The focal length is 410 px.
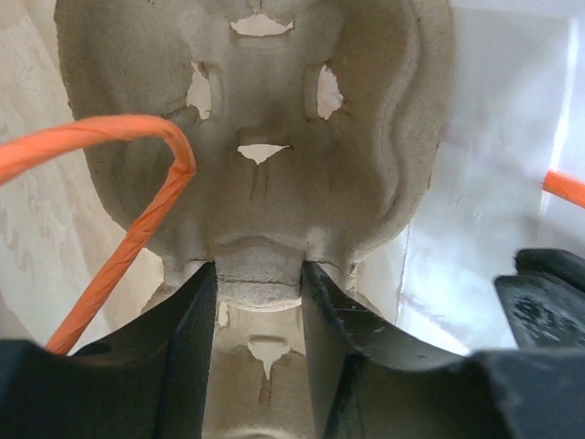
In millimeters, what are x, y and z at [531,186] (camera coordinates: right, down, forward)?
(132, -18, 236)

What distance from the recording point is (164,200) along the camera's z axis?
0.432ft

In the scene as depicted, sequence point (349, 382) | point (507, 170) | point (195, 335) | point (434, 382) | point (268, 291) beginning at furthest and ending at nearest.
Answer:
1. point (507, 170)
2. point (268, 291)
3. point (195, 335)
4. point (349, 382)
5. point (434, 382)

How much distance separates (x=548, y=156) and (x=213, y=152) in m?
0.19

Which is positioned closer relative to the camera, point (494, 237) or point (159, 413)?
point (159, 413)

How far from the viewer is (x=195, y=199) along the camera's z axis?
0.461 ft

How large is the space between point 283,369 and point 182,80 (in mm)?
117

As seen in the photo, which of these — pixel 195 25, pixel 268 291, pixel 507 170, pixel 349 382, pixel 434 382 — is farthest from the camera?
pixel 507 170

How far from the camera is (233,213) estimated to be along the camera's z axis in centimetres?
14.0

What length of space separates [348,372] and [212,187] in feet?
0.29

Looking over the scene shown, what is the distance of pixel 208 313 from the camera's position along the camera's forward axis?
0.12 metres

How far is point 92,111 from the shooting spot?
4.51 inches

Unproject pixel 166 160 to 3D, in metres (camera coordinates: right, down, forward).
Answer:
(-0.043, -0.020, 0.136)

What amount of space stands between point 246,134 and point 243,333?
0.08 meters

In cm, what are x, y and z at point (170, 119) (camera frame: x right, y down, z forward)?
(-4.0, -3.3, 13.0)

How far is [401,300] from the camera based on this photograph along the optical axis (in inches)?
9.92

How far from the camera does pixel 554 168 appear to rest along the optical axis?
0.23m

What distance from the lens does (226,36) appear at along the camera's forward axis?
0.13 metres

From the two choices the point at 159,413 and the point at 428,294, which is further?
the point at 428,294

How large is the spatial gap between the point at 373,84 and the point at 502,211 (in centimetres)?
15.4

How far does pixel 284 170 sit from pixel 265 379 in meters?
0.08

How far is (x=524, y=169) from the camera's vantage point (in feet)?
0.77

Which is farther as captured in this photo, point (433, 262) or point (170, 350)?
point (433, 262)
